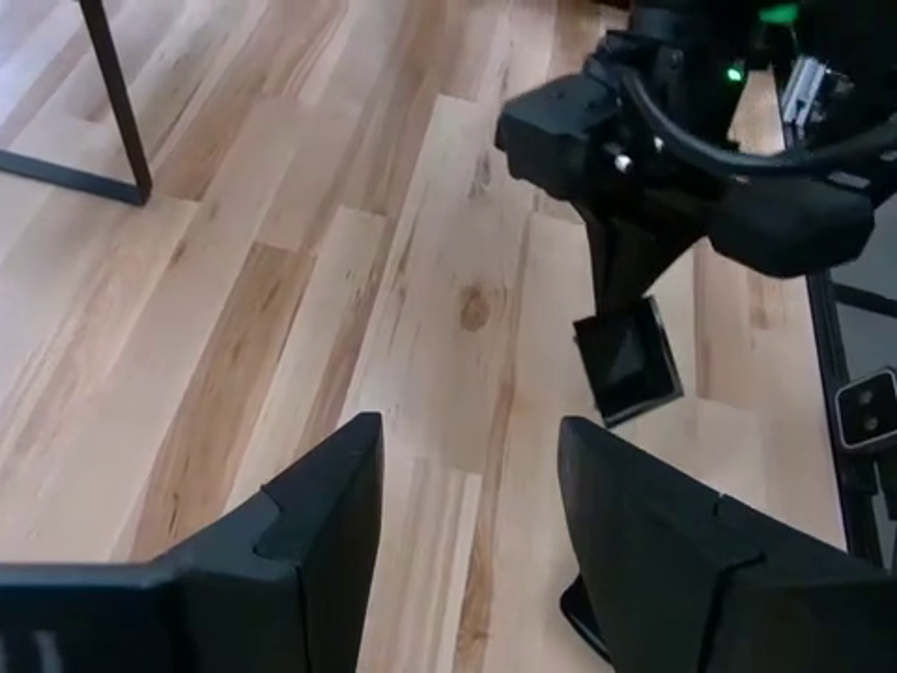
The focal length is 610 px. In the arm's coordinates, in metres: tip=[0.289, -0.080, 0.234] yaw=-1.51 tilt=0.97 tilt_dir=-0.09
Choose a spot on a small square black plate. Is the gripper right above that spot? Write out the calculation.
Small square black plate: pixel (628, 357)
Where the gripper would land: (350, 640)
Gap right in the picture ≈ 0.139 m
Gap up in the picture ≈ 0.137 m
Picture right, in the arm's axes = (cos(yaw), sin(yaw)) = (cos(-1.51), sin(-1.51)) = (0.061, -0.998)
Picture up, in the arm's axes = (-sin(yaw), cos(yaw)) = (0.998, 0.061)
Move = gap right × picture right + gap up × picture up = 0.139 × (0.061, -0.998) + 0.137 × (0.998, 0.061) = (0.145, -0.130) m
New position = tip + move = (0.289, -0.080) + (0.145, -0.130) = (0.434, -0.210) m
Distance to move = √(0.145² + (-0.130)²) = 0.195 m
Lined up (within 0.02 m)? 0.195 ≥ 0.02, so no
